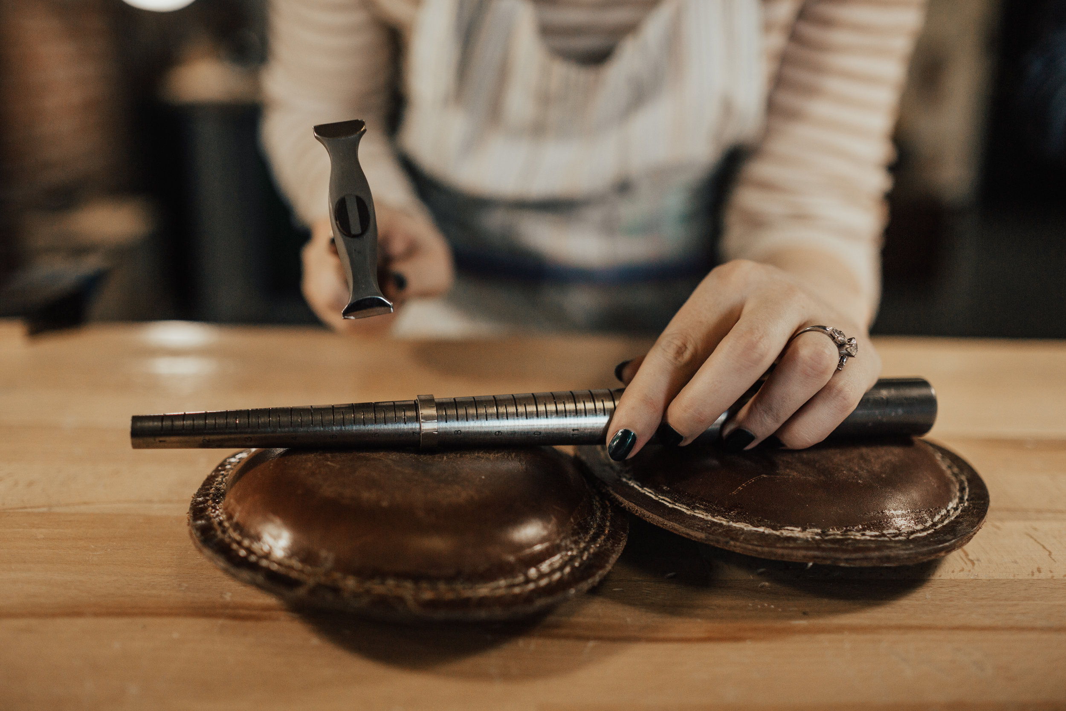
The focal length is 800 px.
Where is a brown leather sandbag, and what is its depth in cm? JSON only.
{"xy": [410, 531], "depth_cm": 28.3}
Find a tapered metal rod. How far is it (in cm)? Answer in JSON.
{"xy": [482, 422], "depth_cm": 34.0}
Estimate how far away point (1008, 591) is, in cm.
33.6
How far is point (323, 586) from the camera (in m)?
0.28
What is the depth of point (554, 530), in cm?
30.4
